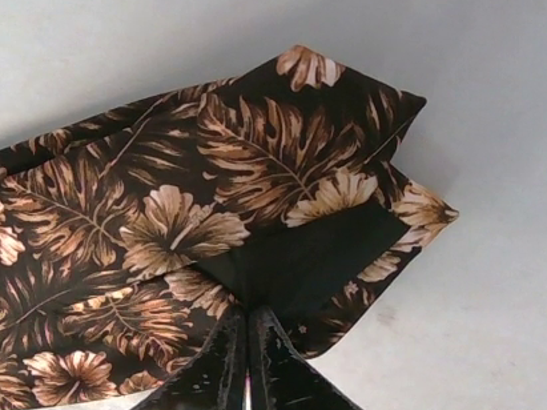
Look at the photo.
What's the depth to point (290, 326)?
About 13.7 cm.

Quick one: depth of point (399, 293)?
About 14.5 cm.

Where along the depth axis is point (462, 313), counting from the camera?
About 14.7 cm.

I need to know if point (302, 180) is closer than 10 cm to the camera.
Nope.

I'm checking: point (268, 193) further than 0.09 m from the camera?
Yep.

